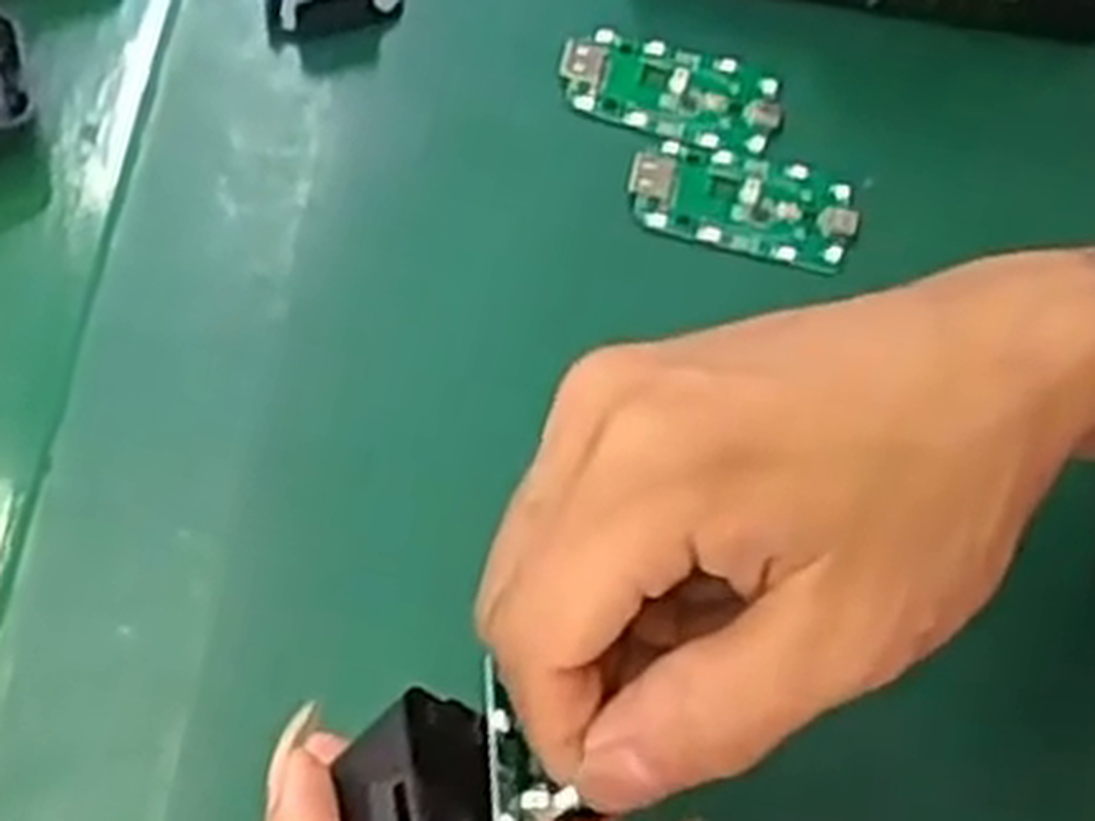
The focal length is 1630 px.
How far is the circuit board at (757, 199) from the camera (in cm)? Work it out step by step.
Edges: (627, 178), (859, 230)
Real span ≈ 6.8 cm
Span in the image = √((859 − 627)² + (230 − 178)²) = 238 px
Distance from the camera = focal length × real span ÷ span in the image = 1630 × 6.8 ÷ 238 = 46.6 cm
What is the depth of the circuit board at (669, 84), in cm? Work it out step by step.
Edges: (558, 61), (783, 116)
Real span ≈ 6.8 cm
Span in the image = √((783 − 558)² + (116 − 61)²) = 232 px
Distance from the camera = focal length × real span ÷ span in the image = 1630 × 6.8 ÷ 232 = 47.8 cm
